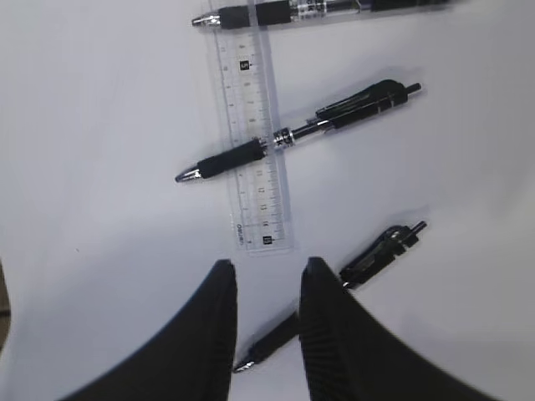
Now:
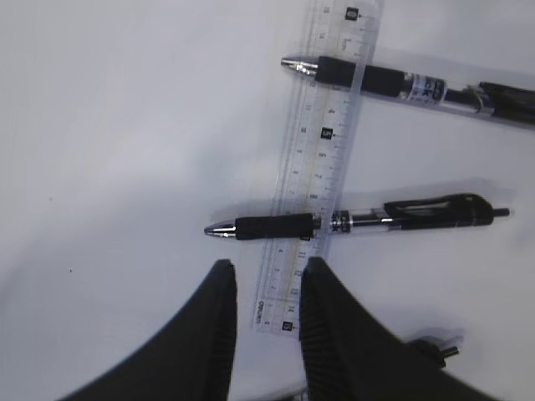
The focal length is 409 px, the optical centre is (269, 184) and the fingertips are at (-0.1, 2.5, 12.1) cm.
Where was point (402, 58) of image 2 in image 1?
out of view
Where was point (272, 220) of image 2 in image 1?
[227, 154]
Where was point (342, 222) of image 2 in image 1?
[284, 136]
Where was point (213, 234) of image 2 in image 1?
[183, 179]
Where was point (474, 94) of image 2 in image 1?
out of view
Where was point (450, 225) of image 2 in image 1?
[374, 112]
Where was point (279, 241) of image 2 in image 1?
[237, 168]
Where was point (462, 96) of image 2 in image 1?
[342, 4]
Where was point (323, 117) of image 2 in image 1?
[237, 53]
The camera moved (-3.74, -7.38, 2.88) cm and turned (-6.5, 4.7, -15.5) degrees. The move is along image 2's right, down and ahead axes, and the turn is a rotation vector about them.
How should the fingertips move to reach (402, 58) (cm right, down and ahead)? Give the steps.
Same point in image 1: out of view, so can't triangulate
Depth by eye ≈ 18.9 cm
Right of the camera = (x - centre x) · depth / focal length = (402 - 269) · 18.9 / 409 = 6.1 cm
Down from the camera = (y - centre y) · depth / focal length = (58 - 184) · 18.9 / 409 = -5.8 cm
From the fingertips = (right, down, depth) - fingertips = (6.1, -5.8, 18.9) - (-0.1, 2.5, 12.1) = (6.2, -8.3, 6.8) cm
Between the fingers? no
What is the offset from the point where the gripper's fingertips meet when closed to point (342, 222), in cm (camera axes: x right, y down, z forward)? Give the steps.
Same point in image 1: (284, 136)
Lens distortion: small
Without the rotation = (284, 136) rotated by (6.5, -4.7, 15.5) degrees = (270, 90)
Shift in y = 90 - 222 = -132 px
Pixels from centre = 90 - 184 = -94 px
Depth = (focal length · move down - pixels from centre · move ahead) / shift = (409 · (-7.38) - (-94) · 2.88) / (-132) = (-3018.42 - (-270.72)) / (-132) = -2747.7 / (-132) = 20.8 cm
Right of the camera = (x - centre x) · depth / focal length = (342 - 269) · 20.8 / 409 = 3.7 cm
Down from the camera = (y - centre y) · depth / focal length = (222 - 184) · 20.8 / 409 = 1.9 cm
From the fingertips = (right, down, depth) - fingertips = (3.7, 1.9, 20.8) - (-0.1, 2.5, 12.1) = (3.8, -0.6, 8.7) cm
Between the fingers? no
